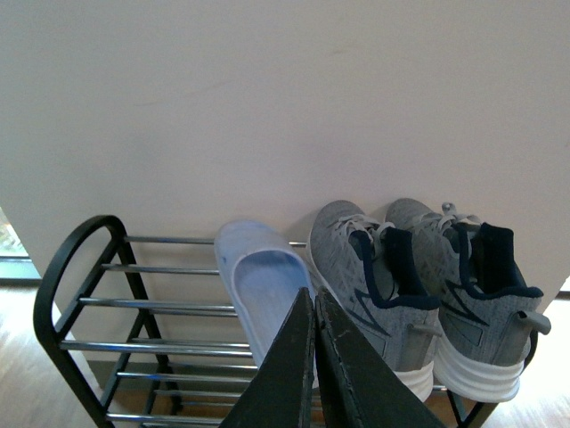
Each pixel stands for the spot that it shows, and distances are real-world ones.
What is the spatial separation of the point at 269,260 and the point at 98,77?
0.957ft

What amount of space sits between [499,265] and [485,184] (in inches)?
7.52

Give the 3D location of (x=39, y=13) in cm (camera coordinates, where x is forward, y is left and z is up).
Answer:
(36.9, 25.8, 21.4)

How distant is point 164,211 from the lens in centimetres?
50.7

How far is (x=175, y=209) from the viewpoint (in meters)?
0.505

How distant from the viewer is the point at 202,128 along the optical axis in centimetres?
44.0

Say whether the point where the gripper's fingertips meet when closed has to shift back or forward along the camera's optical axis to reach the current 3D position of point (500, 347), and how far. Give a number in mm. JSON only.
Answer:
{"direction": "forward", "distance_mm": 183}

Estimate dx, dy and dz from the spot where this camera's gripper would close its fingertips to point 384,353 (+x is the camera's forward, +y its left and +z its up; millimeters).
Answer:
(186, -73, -87)

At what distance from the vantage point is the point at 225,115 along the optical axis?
431mm

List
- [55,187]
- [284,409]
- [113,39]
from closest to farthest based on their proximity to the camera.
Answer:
[284,409] → [113,39] → [55,187]

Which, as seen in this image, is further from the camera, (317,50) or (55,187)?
(55,187)

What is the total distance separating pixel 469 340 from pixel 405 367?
0.206 ft

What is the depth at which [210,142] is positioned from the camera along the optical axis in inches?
17.71

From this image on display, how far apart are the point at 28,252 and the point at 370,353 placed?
2.140ft

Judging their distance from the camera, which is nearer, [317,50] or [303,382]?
[303,382]

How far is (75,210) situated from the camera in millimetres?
510

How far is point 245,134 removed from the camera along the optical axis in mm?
444

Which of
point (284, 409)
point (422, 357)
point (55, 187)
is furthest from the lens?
point (55, 187)

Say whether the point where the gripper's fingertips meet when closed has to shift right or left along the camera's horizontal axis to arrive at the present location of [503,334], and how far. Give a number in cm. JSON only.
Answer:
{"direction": "right", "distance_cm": 16.5}

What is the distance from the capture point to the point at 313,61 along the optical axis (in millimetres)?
396

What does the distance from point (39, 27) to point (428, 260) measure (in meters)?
0.479

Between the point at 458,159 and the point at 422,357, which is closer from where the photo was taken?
the point at 422,357

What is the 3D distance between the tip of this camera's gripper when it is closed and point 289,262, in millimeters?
321

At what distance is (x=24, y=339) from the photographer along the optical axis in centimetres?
102.8

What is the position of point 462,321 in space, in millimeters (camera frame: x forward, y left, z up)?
(303, -153, -89)

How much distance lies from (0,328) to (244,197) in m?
1.054

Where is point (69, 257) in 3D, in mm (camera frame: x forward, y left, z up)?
(381, 234, -42)
